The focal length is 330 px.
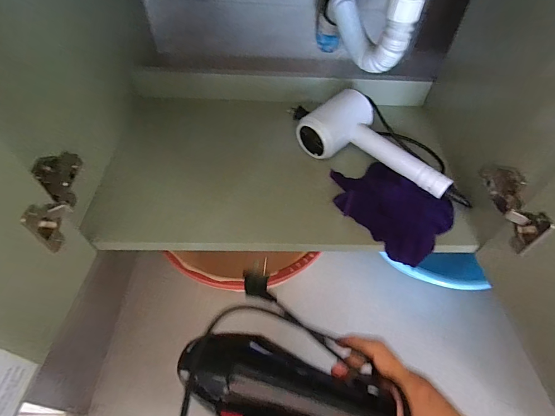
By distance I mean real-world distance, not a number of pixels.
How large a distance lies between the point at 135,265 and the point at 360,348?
1.674ft

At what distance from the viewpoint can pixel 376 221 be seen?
16.90 inches

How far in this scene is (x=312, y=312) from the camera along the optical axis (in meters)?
0.666

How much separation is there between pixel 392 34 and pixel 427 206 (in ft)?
0.776

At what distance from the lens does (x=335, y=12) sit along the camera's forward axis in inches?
20.53

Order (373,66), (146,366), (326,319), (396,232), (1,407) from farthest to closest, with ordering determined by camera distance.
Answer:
(326,319) > (146,366) > (373,66) > (396,232) > (1,407)

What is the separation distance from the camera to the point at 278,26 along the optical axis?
66.7cm

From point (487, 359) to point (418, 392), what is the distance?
0.486 meters

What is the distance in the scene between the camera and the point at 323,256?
679 mm

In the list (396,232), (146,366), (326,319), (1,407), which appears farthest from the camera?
(326,319)

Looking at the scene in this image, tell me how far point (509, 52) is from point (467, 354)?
55.9 cm

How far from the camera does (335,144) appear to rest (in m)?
0.492

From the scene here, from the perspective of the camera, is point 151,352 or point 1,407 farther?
point 151,352

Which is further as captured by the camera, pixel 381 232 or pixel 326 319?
pixel 326 319

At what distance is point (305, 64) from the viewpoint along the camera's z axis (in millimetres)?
713

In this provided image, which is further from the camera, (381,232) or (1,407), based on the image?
(381,232)

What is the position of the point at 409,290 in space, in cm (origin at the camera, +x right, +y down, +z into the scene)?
(28.0, 17.4, 67.2)

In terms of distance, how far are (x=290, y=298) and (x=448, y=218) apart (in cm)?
34.5

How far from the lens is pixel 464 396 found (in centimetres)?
61.1

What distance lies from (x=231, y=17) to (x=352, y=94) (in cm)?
32.4

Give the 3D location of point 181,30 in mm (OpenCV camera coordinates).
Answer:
(-188, -348, 652)

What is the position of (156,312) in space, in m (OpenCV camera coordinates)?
(-0.231, 0.201, 0.637)

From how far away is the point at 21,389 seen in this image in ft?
1.080
